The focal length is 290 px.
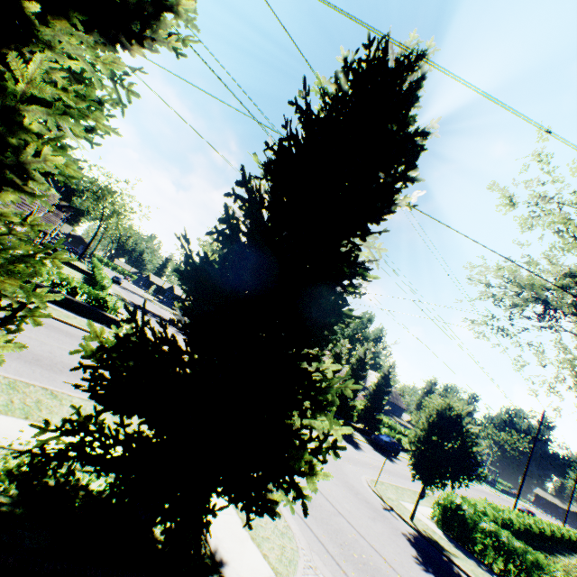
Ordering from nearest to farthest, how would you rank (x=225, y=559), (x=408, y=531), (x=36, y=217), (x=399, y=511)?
1. (x=36, y=217)
2. (x=225, y=559)
3. (x=408, y=531)
4. (x=399, y=511)

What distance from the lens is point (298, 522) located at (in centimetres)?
858

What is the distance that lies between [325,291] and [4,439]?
6853 millimetres

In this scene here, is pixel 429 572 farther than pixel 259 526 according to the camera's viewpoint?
Yes

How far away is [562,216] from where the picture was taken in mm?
16344

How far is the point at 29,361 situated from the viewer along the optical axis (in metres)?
9.38

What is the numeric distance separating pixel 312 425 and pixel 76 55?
6.77 m

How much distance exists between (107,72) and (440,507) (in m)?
21.9

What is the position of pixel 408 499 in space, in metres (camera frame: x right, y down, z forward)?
(7.42, 12.99, 17.80)

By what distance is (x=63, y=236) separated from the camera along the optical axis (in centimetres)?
7988

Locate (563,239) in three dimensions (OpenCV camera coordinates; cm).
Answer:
(1743, -312, 1831)

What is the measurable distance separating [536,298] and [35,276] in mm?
22979

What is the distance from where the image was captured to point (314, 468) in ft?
14.6

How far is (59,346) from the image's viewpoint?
1185 cm

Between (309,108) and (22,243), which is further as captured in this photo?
(309,108)

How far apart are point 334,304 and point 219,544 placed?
5.61 m

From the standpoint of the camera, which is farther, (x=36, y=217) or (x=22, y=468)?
(x=22, y=468)

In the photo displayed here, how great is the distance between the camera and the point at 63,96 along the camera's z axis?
3.65 meters

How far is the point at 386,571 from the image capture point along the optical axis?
856 cm

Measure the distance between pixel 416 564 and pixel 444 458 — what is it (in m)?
5.14

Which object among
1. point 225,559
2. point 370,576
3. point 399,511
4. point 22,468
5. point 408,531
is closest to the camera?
point 22,468

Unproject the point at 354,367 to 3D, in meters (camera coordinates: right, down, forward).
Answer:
(8.66, 10.31, 37.72)

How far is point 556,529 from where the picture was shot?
110 ft
